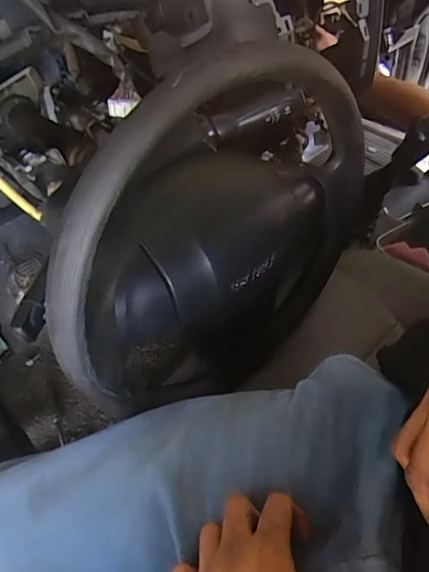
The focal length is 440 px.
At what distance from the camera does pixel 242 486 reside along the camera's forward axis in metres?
0.354

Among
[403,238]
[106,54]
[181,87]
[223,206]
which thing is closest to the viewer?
[181,87]

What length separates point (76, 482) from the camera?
0.369 m

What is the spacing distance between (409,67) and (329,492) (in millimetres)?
1320

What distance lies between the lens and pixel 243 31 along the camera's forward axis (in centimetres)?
54.1

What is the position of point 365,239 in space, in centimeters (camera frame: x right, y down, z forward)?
(27.5, -8.5, 79.9)

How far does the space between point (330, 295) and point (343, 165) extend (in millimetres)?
200

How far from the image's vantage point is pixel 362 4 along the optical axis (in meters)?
0.666

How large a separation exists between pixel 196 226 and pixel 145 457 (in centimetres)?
20.6

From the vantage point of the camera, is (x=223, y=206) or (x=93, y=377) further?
(x=223, y=206)

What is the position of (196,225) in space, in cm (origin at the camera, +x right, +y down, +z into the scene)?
(-1.6, -5.7, 41.8)

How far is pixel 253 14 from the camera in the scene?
0.540 m

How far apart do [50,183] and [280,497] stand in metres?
0.458

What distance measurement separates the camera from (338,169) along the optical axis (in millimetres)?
475

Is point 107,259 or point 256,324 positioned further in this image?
point 256,324

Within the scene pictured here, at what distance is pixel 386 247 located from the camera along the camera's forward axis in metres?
0.666

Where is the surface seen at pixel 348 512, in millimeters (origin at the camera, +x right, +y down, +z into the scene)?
(100, 169, 336)

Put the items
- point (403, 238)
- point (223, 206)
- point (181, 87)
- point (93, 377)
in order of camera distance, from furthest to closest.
point (403, 238) > point (223, 206) > point (93, 377) > point (181, 87)

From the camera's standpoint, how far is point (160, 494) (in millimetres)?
340

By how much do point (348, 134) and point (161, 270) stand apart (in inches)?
9.19

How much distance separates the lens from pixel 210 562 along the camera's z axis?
29.0 cm

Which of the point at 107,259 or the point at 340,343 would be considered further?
the point at 340,343

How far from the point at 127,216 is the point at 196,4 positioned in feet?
1.085
